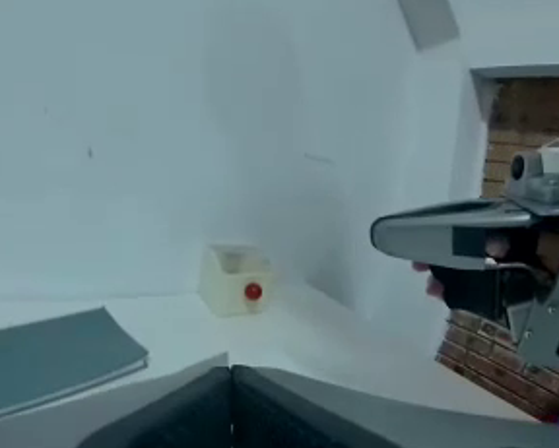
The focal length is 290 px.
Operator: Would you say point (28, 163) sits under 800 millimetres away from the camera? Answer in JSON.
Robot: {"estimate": true}
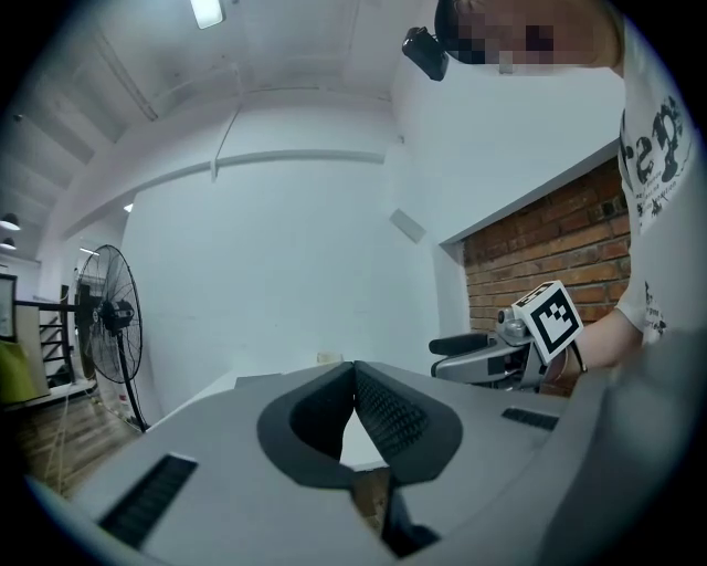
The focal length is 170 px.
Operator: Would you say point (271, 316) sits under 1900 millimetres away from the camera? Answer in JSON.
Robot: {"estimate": true}
